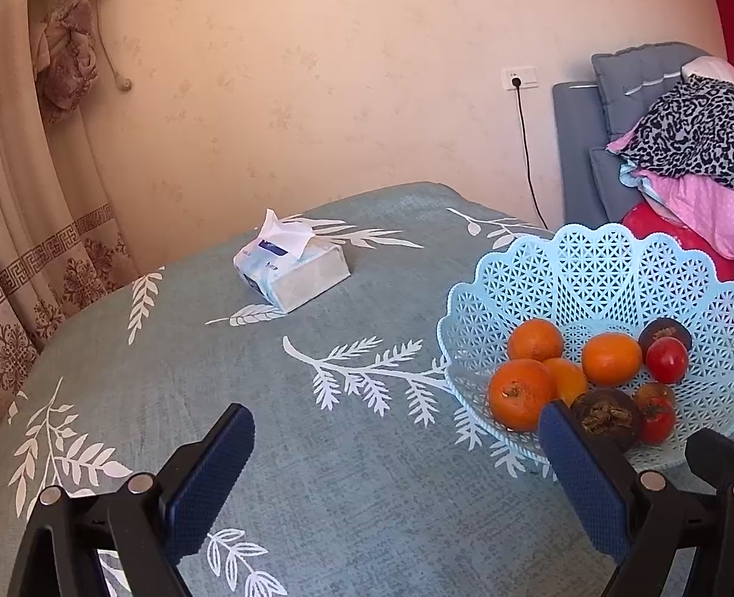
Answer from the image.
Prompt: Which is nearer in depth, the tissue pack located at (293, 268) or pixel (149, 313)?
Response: tissue pack located at (293, 268)

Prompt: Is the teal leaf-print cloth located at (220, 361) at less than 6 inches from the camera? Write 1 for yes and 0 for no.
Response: 0

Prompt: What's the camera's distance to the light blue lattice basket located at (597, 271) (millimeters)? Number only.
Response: 259

